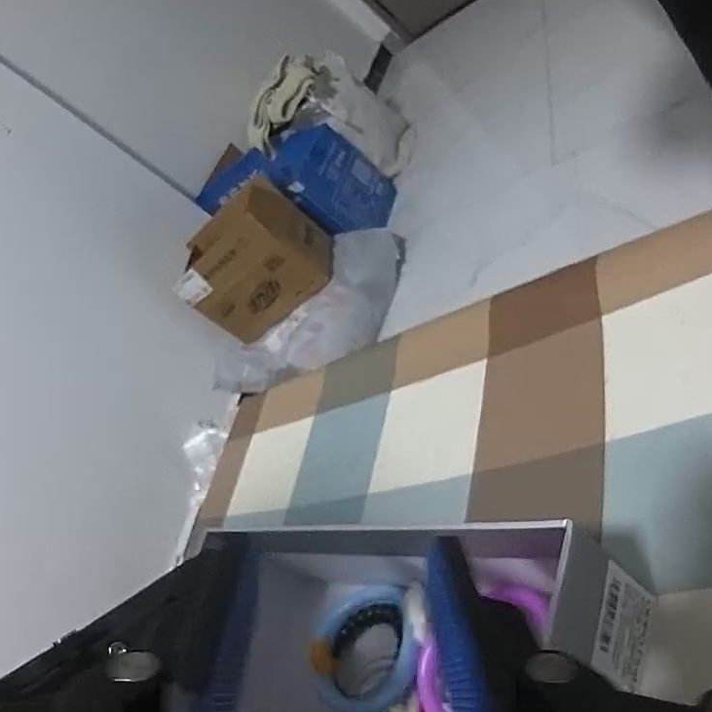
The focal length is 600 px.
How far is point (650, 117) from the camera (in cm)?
93.2
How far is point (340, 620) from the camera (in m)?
0.241
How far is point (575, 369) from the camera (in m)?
0.241
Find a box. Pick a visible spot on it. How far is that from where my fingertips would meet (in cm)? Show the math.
Where the fingertips would meet: at (347, 561), depth: about 12.9 cm
Box: at (257, 256), depth: about 115.4 cm
Ahead = object depth - fingertip depth = 115.4 - 12.9 = 102.5 cm
Right of the fingertips: about -16.9 cm
Down from the fingertips: about -31.0 cm
Straight-line distance = sqrt(ahead^2 + right^2 + down^2) = sqrt(102.5^2 + (-16.9)^2 + (-31.0)^2) = 108.4 cm
